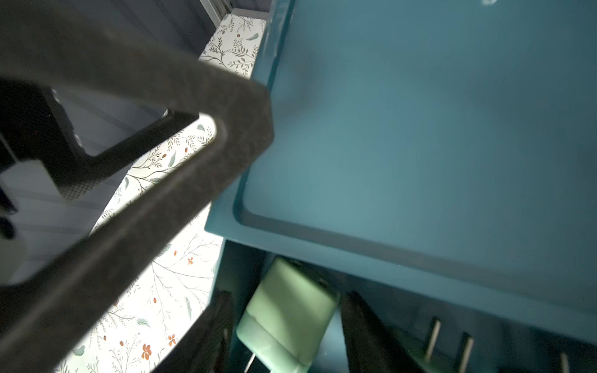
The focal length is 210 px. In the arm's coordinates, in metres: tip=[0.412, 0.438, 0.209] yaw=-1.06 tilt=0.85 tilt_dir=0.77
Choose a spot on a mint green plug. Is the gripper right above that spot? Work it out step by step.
Mint green plug: at (287, 314)
Spot straight below the gripper: (297, 299)
Offset right in the image ≈ -0.006 m
Offset up in the image ≈ -0.006 m
Image right, in the arm's axes = (cos(yaw), sin(yaw)) = (cos(-1.06), sin(-1.06)) = (0.489, -0.872)
Image up, in the arm's axes = (-sin(yaw), cos(yaw)) = (0.872, 0.489)
Move = offset right · image right + offset up · image up = -0.006 · (0.489, -0.872) + (-0.006) · (0.872, 0.489) = (-0.008, 0.002) m
New position = tip + move = (0.412, 0.438) + (-0.008, 0.002) = (0.404, 0.440) m
Length of the move = √((-0.008)² + 0.002²) = 0.008 m
Lined up (within 0.02 m)? 0.008 < 0.02, so yes
